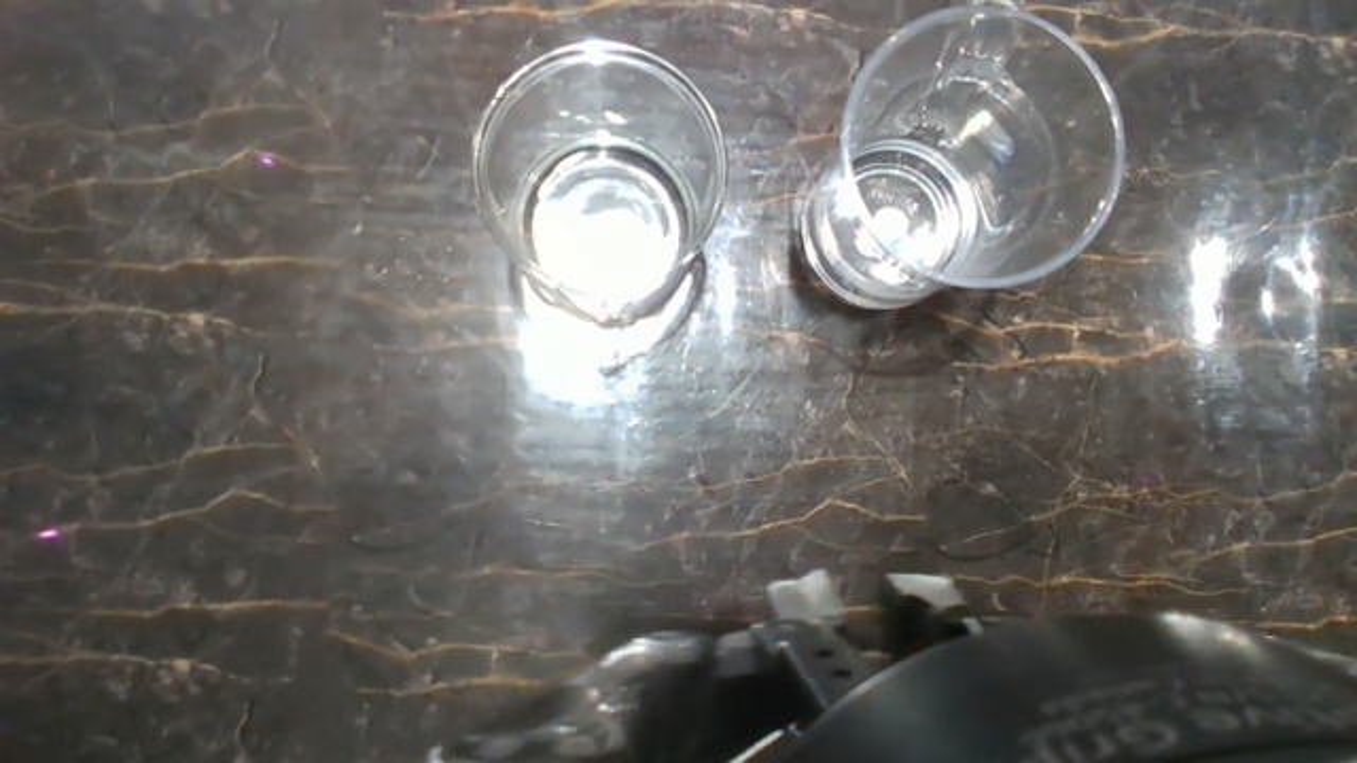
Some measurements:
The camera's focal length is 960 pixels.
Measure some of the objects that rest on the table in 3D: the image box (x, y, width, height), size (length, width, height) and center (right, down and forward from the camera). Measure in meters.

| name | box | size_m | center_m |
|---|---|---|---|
| clear drinking glass | [799, 6, 327, 303] | [0.090, 0.090, 0.128] | [0.094, -0.072, 0.372] |

